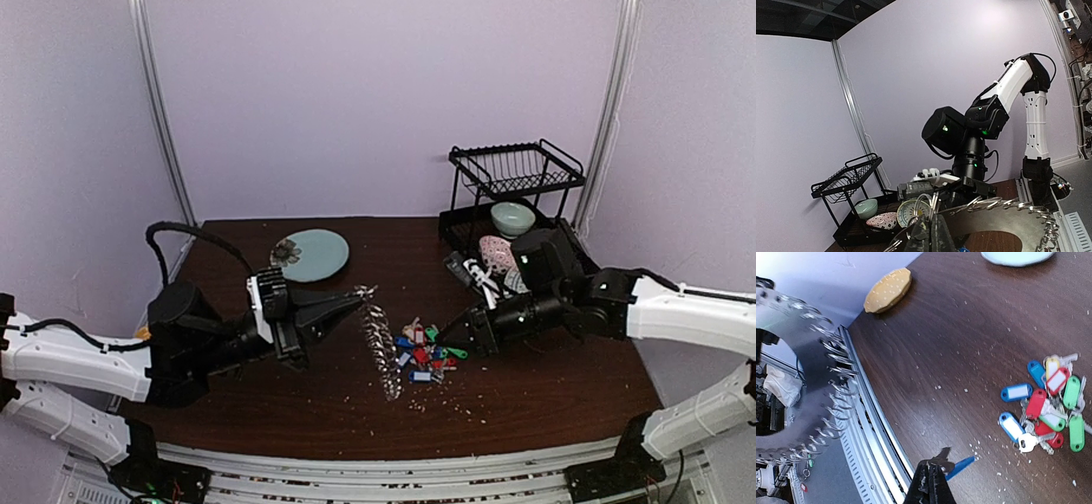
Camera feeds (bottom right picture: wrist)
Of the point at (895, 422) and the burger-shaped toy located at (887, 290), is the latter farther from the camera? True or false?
True
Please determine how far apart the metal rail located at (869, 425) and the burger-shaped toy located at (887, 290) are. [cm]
The distance is about 43.4 centimetres.
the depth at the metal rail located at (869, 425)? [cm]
I'd estimate 36.9 centimetres.
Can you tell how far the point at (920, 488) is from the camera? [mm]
I'd estimate 68 millimetres.
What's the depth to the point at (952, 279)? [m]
It's roughly 0.408 metres from the lens.
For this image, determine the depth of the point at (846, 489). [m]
It's 0.332 metres away.
